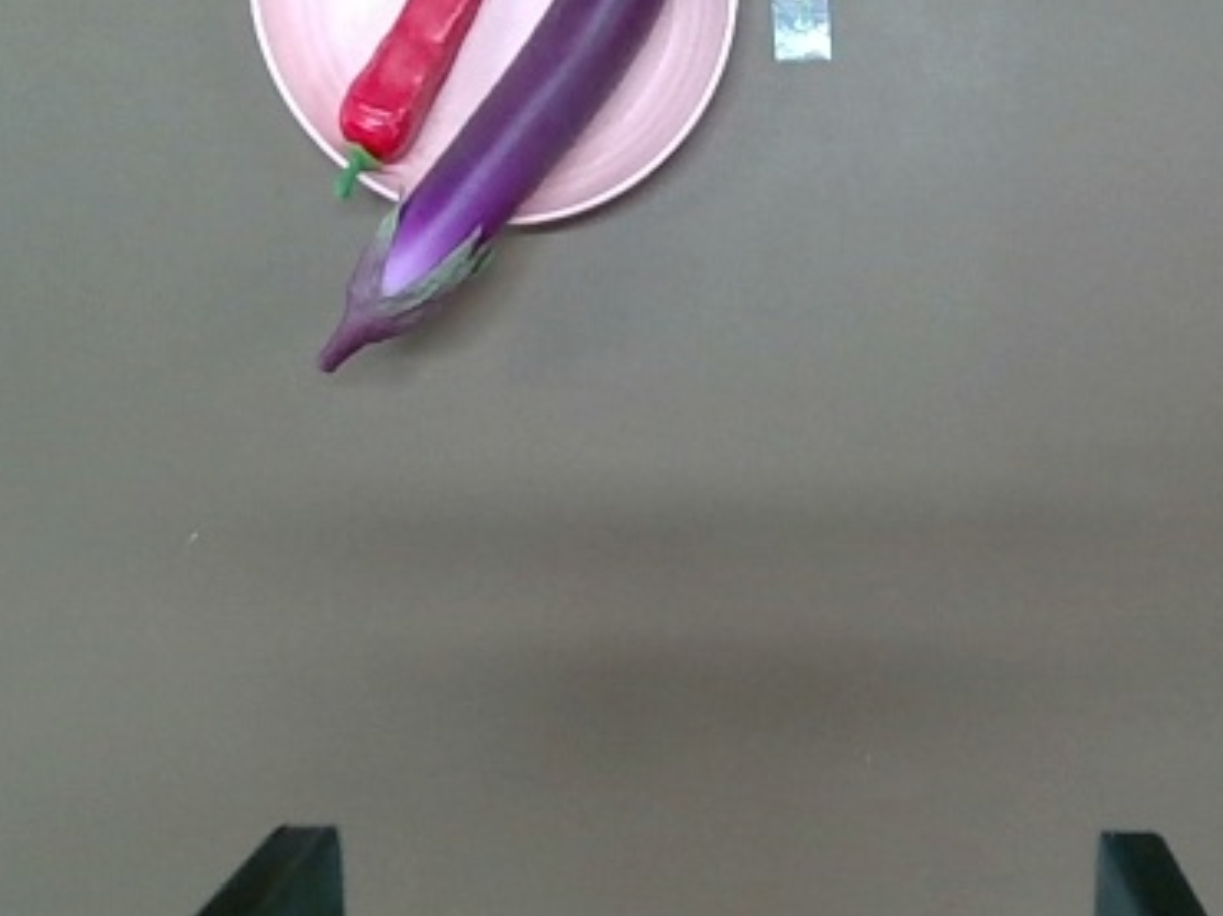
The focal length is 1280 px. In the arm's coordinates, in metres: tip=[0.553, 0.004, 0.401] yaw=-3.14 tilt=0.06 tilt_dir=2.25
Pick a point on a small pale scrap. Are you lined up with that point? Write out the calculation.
Small pale scrap: at (799, 21)
Going straight down, the gripper lands at: (746, 393)
Error right in the picture ≈ 0.027 m
Error up in the picture ≈ 0.161 m
Picture right, in the arm's axes = (cos(yaw), sin(yaw)) = (cos(-3.14), sin(-3.14)) = (-1.000, -0.002)
Picture up, in the arm's axes = (-sin(yaw), cos(yaw)) = (0.002, -1.000)
Move = error right × picture right + error up × picture up = 0.027 × (-1.000, -0.002) + 0.161 × (0.002, -1.000) = (-0.027, -0.161) m
New position = tip + move = (0.553, 0.004) + (-0.027, -0.161) = (0.526, -0.157) m
Distance to move = √((-0.027)² + (-0.161)²) = 0.163 m
Lined up (within 0.02 m)? 0.163 ≥ 0.02, so no
